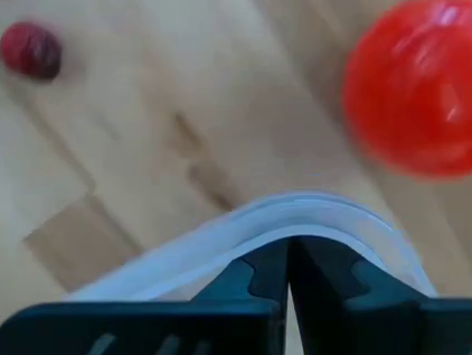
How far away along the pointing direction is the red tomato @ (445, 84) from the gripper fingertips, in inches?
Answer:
0.3in more.
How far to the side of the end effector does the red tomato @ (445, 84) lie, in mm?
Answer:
Should be 42mm to the right.
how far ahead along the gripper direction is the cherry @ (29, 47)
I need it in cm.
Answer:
Roughly 3.0cm.
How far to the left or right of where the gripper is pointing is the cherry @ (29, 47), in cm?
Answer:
My estimate is 8.6cm to the left.
